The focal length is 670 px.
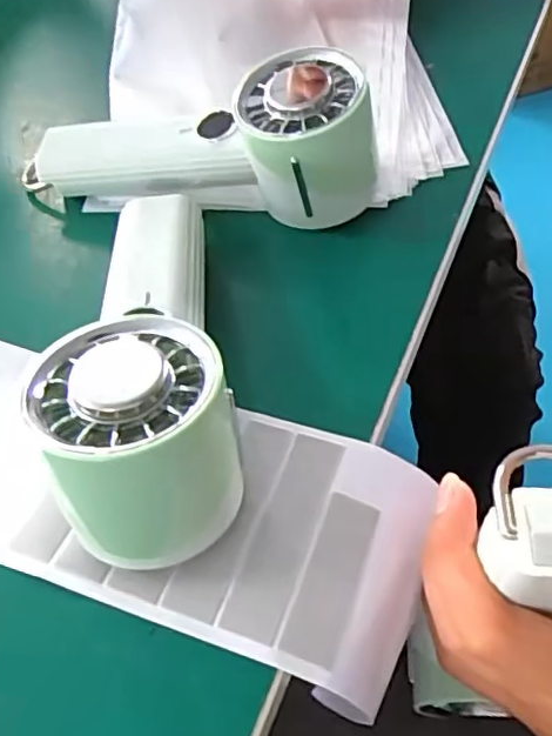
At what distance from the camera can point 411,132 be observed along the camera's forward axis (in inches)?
15.14

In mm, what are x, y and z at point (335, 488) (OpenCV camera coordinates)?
(22, 45, 249)

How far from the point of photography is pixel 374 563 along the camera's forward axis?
23.5cm

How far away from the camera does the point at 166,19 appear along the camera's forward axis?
39.3 cm

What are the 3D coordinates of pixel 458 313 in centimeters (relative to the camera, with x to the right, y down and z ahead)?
(16.9, -5.1, 61.5)

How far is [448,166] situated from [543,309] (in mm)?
1176

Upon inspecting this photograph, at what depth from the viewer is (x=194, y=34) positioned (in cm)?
39.8

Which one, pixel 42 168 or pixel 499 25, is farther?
pixel 499 25

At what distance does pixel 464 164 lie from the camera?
1.204 feet

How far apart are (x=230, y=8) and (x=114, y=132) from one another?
143 mm

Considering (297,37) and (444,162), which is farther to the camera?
(297,37)

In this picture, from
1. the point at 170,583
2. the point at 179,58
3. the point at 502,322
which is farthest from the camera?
the point at 502,322

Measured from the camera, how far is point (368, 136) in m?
0.303

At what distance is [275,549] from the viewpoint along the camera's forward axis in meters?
0.234

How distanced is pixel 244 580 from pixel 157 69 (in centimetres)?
28.7

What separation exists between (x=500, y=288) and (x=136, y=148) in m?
0.384

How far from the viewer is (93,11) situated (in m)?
0.607

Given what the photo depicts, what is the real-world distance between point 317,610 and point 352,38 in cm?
37.7

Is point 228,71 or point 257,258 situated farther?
point 228,71

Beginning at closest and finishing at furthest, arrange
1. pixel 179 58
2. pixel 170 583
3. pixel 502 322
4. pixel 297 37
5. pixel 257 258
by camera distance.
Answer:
pixel 170 583, pixel 257 258, pixel 179 58, pixel 297 37, pixel 502 322

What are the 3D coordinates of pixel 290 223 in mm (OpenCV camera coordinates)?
(8, -74, 342)

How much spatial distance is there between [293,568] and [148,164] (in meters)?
0.217

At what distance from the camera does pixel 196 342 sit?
21.9cm
